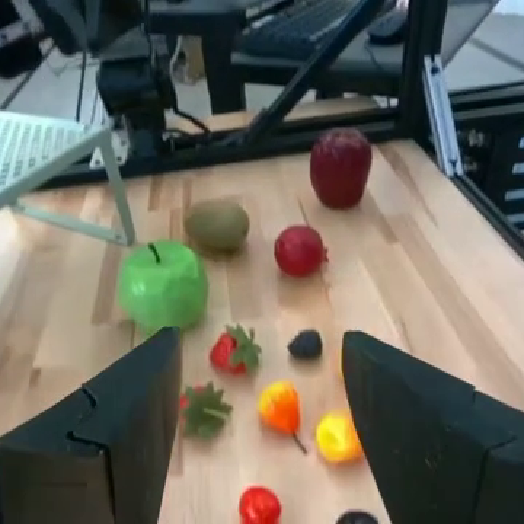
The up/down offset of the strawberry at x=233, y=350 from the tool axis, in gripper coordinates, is 12.9 cm down.
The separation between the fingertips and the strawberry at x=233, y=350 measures 25.8 cm.
